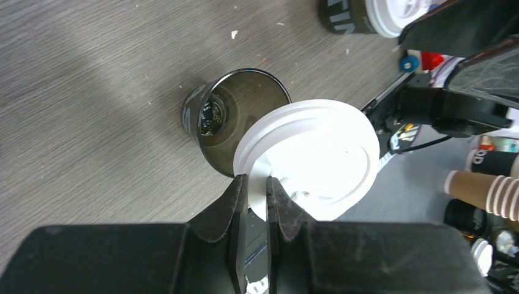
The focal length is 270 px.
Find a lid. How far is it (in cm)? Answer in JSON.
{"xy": [308, 145], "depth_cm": 13.7}
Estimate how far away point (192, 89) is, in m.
0.274
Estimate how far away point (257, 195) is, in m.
0.151
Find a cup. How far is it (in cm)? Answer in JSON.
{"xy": [491, 162], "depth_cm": 64.7}
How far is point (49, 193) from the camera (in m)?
0.225
